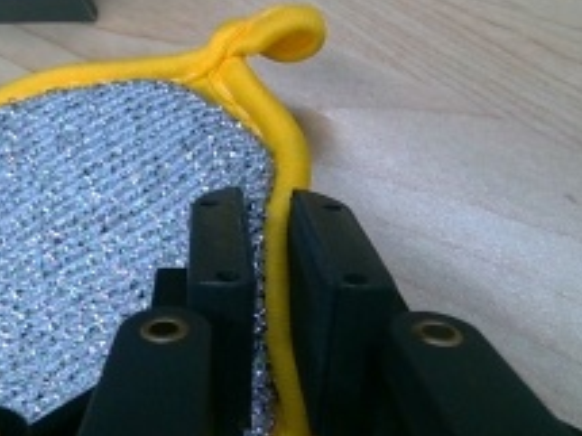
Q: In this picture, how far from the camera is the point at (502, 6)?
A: The point at (502, 6) sits about 153 millimeters away.
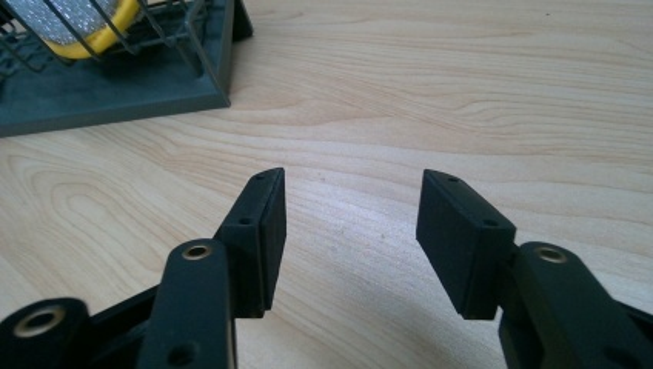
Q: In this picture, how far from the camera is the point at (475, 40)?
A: The point at (475, 40) sits about 217 millimeters away.
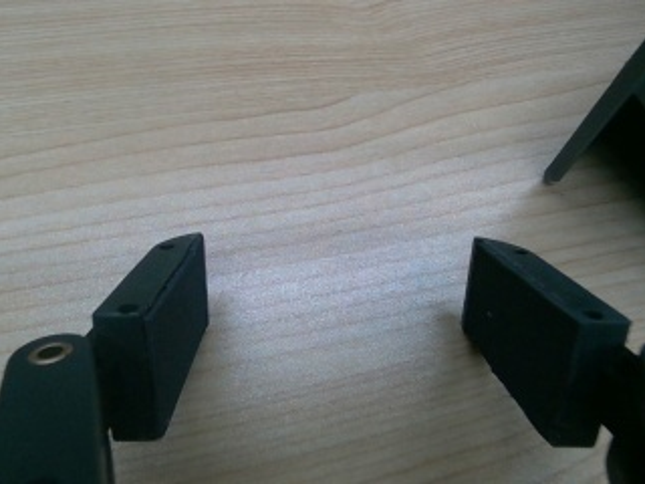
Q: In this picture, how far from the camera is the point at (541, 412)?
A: The point at (541, 412) sits about 72 millimeters away.
